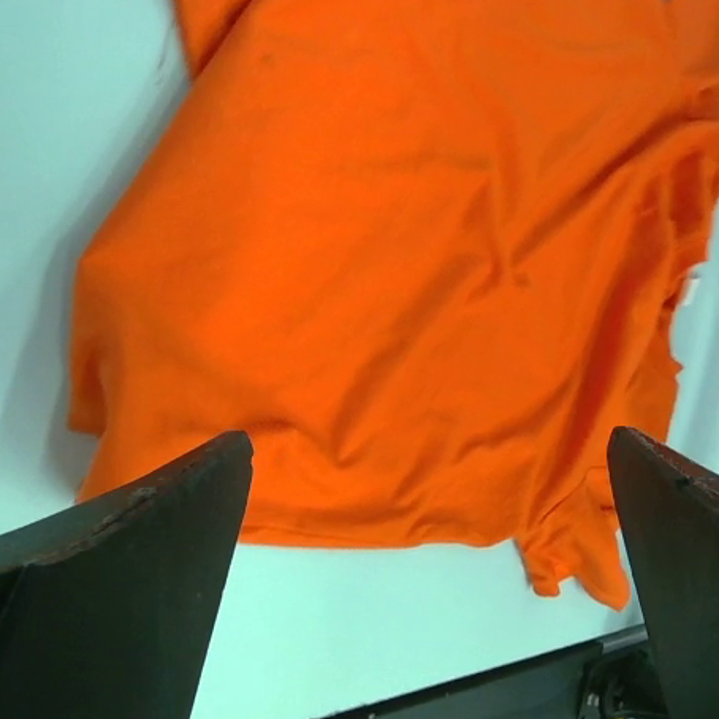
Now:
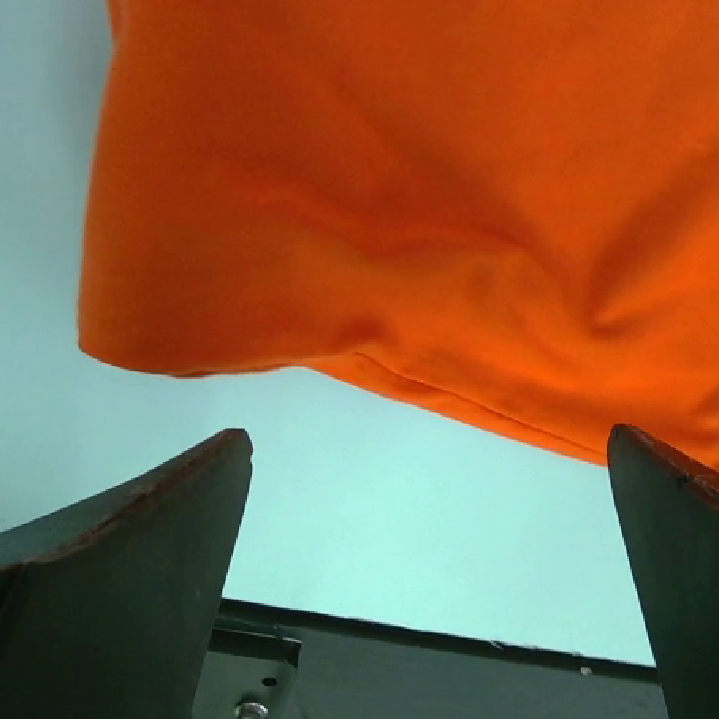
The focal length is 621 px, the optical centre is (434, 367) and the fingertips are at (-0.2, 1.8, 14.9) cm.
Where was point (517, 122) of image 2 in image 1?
[283, 363]
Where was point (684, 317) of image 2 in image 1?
[378, 445]
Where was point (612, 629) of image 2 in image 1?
[381, 672]
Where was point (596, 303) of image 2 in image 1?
[336, 449]
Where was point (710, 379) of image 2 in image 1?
[398, 476]
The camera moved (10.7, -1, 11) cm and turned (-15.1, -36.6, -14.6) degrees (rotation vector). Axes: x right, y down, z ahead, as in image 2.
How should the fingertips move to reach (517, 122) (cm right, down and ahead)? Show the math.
Match in image 1: (283, 363)
Lens distortion: small
Corrected for the turn = (283, 363) rotated by (15.1, 36.6, 14.6) degrees = (728, 199)
Disparity in x = 728 − 517 = 211 px
Pixels from centre = 728 − 434 = 294 px
Depth = (focal length × move right − pixels from centre × move ahead) ÷ disparity = (621 × 10.7 − 294 × 11) ÷ 211 = (6644.7 − 3234) ÷ 211 = 3410.7 ÷ 211 = 16.2 cm
Right of the camera = (x − centre x) × depth ÷ focal length = (517 − 434) × 16.2 ÷ 621 = 2.2 cm
Down from the camera = (y − centre y) × depth ÷ focal length = (122 − 367) × 16.2 ÷ 621 = -6.4 cm
Offset = (right, down, depth) − fingertips = (2.2, -6.4, 16.2) − (-0.2, 1.8, 14.9) = (2.4, -8.2, 1.3) cm
Between the fingers? no
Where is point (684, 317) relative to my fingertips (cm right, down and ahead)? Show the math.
Match in image 1: (378, 445)
Lens distortion: small
Corrected for the turn = (378, 445) rotated by (15.1, 36.6, 14.6) degrees = (813, 314)
Disparity in x = 813 − 684 = 129 px
Pixels from centre = 813 − 434 = 379 px
Depth = (focal length × move right − pixels from centre × move ahead) ÷ disparity = (621 × 10.7 − 379 × 11) ÷ 129 = (6644.7 − 4169) ÷ 129 = 2475.7 ÷ 129 = 19.2 cm
Right of the camera = (x − centre x) × depth ÷ focal length = (684 − 434) × 19.2 ÷ 621 = 7.7 cm
Down from the camera = (y − centre y) × depth ÷ focal length = (317 − 367) × 19.2 ÷ 621 = -1.5 cm
Offset = (right, down, depth) − fingertips = (7.7, -1.5, 19.2) − (-0.2, 1.8, 14.9) = (7.9, -3.3, 4.3) cm
Between the fingers? no
